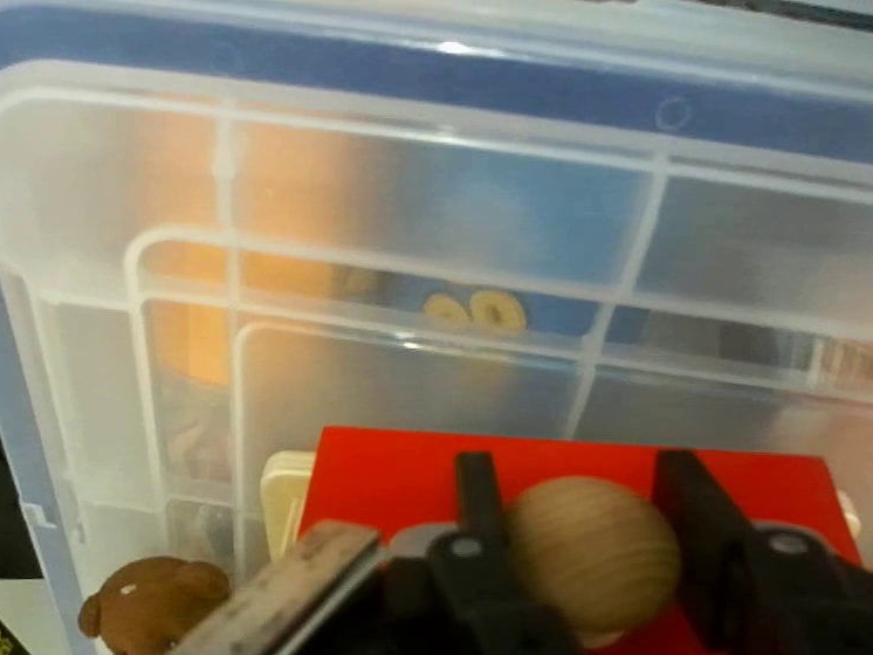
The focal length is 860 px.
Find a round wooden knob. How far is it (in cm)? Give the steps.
Position in the image: (592, 536)
Endpoints: (531, 488), (657, 614)
Span in pixels = √((657 - 531)² + (614 - 488)²) = 178 px
Real span ≈ 3.1 cm
Depth = focal length × real span / span in pixels = 860 × 3.1 / 178 = 15.0 cm
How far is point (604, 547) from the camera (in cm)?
14.5
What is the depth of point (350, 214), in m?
0.175
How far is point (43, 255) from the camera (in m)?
0.187
